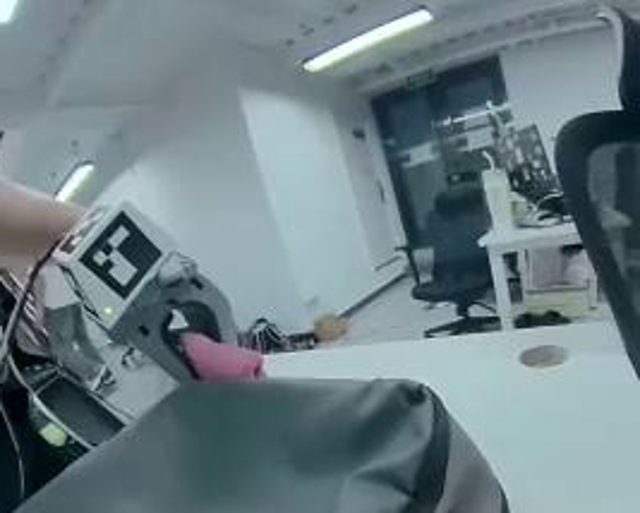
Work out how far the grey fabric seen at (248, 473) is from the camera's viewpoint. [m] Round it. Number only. 0.22
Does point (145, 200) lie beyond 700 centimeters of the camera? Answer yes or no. No.
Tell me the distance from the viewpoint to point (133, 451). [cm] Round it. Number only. 25
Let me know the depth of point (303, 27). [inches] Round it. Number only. 135
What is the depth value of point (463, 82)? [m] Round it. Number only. 4.42
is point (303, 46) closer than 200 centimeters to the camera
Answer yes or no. No.
